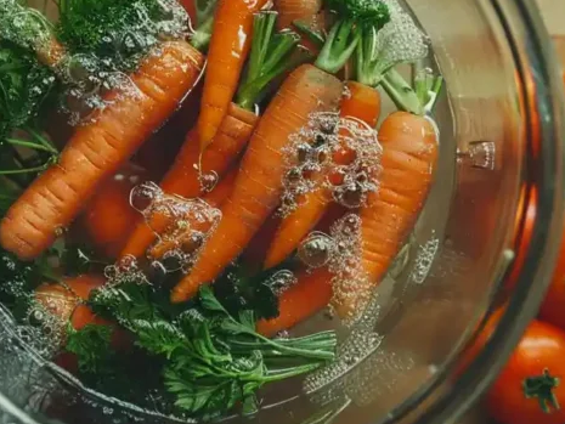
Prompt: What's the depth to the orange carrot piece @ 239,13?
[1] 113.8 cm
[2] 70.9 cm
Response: 2

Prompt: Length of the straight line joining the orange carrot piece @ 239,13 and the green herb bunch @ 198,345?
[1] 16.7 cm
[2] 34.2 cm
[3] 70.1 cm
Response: 1

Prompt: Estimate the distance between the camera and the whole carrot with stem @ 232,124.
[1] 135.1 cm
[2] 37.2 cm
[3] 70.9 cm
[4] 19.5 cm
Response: 3

